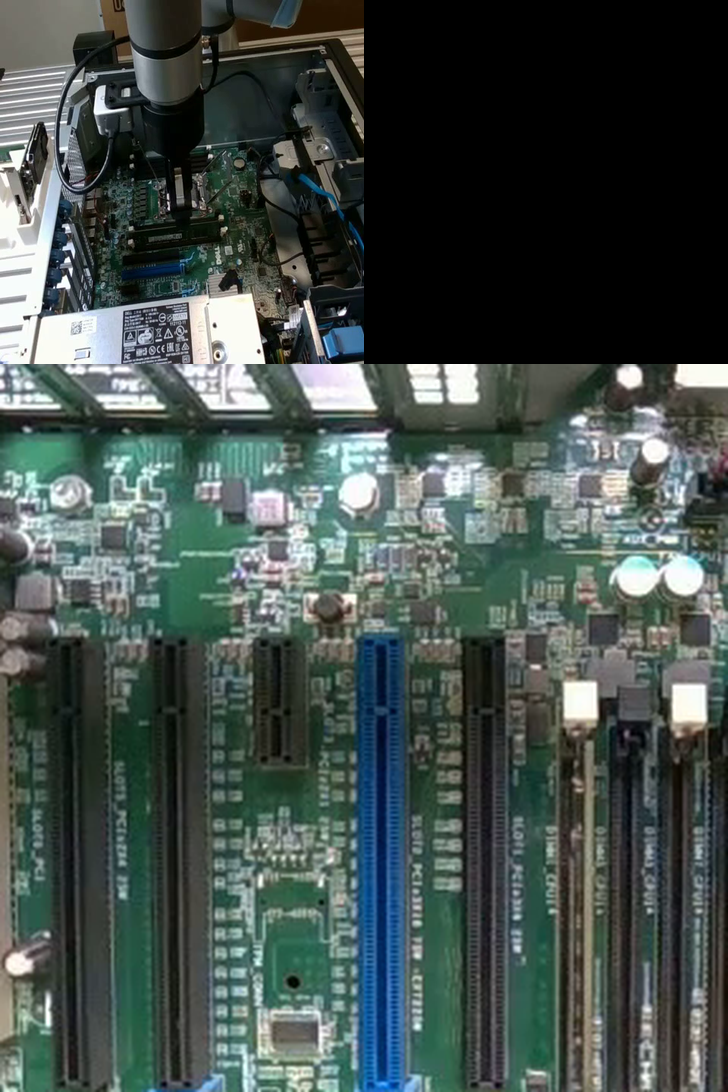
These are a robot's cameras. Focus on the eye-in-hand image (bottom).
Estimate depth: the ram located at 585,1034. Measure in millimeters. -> ~196 mm.
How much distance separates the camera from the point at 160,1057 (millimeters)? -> ~205 mm.
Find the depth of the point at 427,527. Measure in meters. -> ~0.209 m.
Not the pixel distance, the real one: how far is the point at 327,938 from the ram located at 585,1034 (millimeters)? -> ~57 mm.
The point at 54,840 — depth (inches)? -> ~8.4 in.
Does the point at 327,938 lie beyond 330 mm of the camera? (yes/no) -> No.
